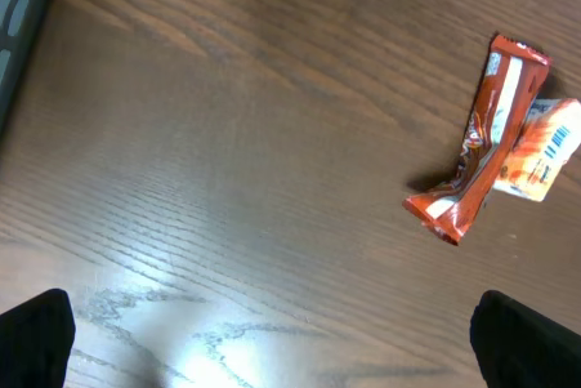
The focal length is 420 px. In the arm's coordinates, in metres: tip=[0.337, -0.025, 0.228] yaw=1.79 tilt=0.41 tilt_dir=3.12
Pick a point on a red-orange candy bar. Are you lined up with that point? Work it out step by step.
Red-orange candy bar: at (446, 208)
Going straight down, the gripper lands at: (238, 190)
Offset right in the image ≈ 0.154 m
Offset up in the image ≈ -0.010 m
Image right, in the arm's axes = (cos(yaw), sin(yaw)) = (cos(1.79), sin(1.79)) = (-0.217, 0.976)
Image up, in the arm's axes = (-sin(yaw), cos(yaw)) = (-0.976, -0.217)
Move = offset right × image right + offset up × image up = 0.154 × (-0.217, 0.976) + (-0.010) × (-0.976, -0.217) = (-0.024, 0.152) m
Target = tip + move = (0.337, -0.025) + (-0.024, 0.152) = (0.313, 0.127) m
Length of the move = √((-0.024)² + 0.152²) = 0.154 m
Lined up (within 0.02 m)? 0.154 ≥ 0.02, so no
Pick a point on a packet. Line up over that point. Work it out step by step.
Packet: at (558, 125)
Going straight down, the gripper lands at: (238, 190)
Offset right in the image ≈ 0.225 m
Offset up in the image ≈ 0.052 m
Image right, in the arm's axes = (cos(yaw), sin(yaw)) = (cos(1.79), sin(1.79)) = (-0.217, 0.976)
Image up, in the arm's axes = (-sin(yaw), cos(yaw)) = (-0.976, -0.217)
Move = offset right × image right + offset up × image up = 0.225 × (-0.217, 0.976) + 0.052 × (-0.976, -0.217) = (-0.100, 0.208) m
Target = tip + move = (0.337, -0.025) + (-0.100, 0.208) = (0.237, 0.183) m
Length of the move = √((-0.100)² + 0.208²) = 0.231 m
Lined up before moving (within 0.02 m)? 0.231 ≥ 0.02, so no
